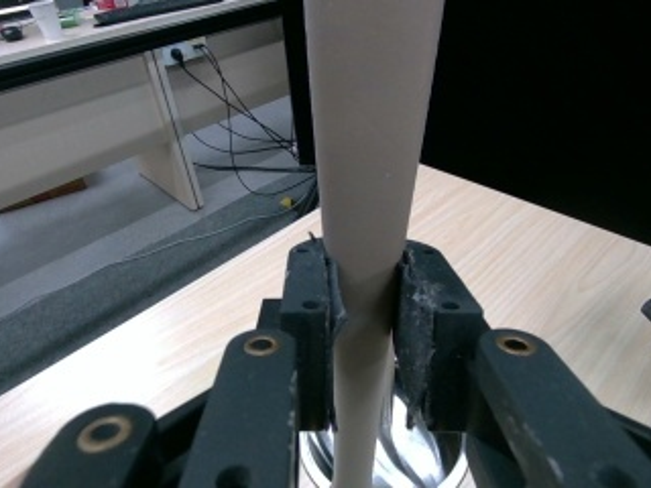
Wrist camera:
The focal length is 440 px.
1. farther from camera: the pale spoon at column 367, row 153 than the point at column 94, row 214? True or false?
False
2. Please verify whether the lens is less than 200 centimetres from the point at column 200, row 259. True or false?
True
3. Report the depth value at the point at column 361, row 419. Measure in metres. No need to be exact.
0.15 metres
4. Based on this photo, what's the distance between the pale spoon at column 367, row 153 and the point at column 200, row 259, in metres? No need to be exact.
1.67 metres
